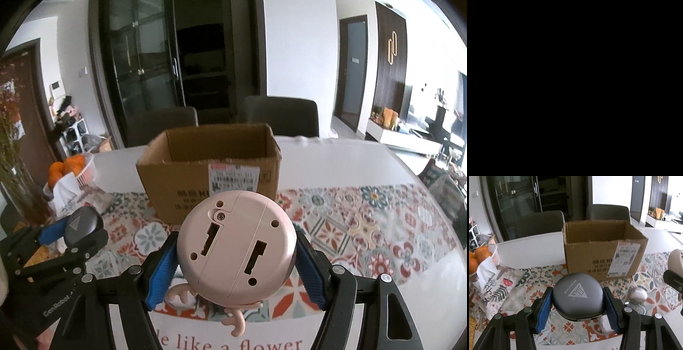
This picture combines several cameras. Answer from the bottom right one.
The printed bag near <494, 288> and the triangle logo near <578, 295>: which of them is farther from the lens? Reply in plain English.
The printed bag is the more distant one.
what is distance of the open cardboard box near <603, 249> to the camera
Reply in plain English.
26.1 cm, roughly.
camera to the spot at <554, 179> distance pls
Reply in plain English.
Estimated at 232.0 cm.
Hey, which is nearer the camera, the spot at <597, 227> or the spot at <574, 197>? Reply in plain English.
That would be the spot at <597, 227>.
